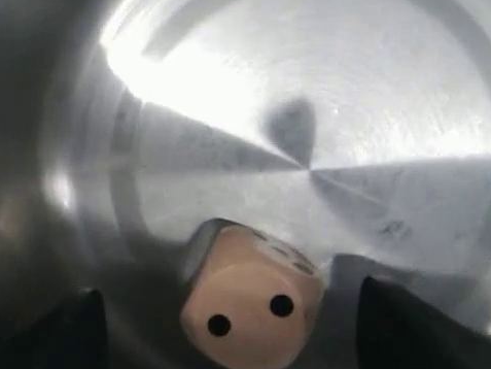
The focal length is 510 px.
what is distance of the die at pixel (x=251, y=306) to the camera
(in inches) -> Roughly 4.7 inches.
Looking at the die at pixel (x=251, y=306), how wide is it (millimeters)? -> roughly 30 millimeters
